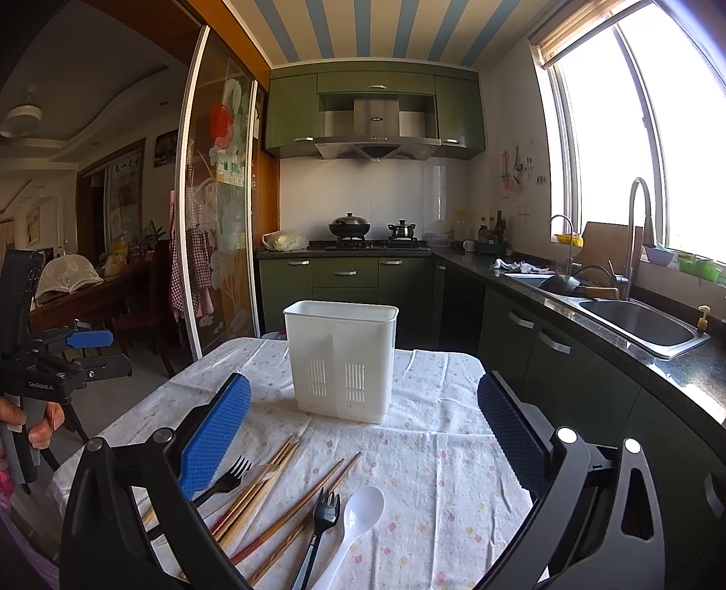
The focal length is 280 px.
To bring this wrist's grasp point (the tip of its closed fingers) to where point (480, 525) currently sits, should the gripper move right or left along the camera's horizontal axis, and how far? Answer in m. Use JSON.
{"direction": "right", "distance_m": 0.118}

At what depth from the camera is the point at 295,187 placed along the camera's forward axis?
2329 mm

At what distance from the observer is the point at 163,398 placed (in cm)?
38.3

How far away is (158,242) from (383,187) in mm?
1850

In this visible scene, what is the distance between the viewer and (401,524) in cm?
20.6

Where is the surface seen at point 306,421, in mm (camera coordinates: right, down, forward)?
(-76, 173, 369)

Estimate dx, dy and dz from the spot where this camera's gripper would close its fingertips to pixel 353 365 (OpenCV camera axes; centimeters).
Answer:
(-1.0, 4.5, 21.6)

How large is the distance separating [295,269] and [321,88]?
58.38 inches

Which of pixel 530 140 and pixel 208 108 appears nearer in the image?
pixel 208 108

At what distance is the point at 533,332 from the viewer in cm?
68.7

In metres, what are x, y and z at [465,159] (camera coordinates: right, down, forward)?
(0.967, -1.294, 2.220)

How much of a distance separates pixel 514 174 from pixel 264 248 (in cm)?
190.6

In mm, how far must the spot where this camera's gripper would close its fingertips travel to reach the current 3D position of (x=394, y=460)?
234

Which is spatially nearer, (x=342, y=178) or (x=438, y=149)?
(x=438, y=149)

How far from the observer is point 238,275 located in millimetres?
1708

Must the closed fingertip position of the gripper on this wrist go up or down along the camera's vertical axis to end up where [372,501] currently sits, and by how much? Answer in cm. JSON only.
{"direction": "down", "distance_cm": 16.5}

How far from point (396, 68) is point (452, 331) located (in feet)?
6.749

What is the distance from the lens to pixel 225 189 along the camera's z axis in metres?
1.441

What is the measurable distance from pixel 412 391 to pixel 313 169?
2319 mm

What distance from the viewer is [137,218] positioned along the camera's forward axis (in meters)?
2.407

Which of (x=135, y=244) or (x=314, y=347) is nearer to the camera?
(x=314, y=347)

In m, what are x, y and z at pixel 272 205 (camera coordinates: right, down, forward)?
(-0.765, -0.820, 2.249)

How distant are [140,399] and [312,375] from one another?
70.46 inches

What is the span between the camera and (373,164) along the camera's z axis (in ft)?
7.459

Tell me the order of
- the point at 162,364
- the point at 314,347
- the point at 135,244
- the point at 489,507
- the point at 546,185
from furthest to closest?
1. the point at 135,244
2. the point at 162,364
3. the point at 546,185
4. the point at 314,347
5. the point at 489,507

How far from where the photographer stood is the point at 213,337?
1.374 metres

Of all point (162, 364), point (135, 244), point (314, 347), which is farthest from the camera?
point (135, 244)
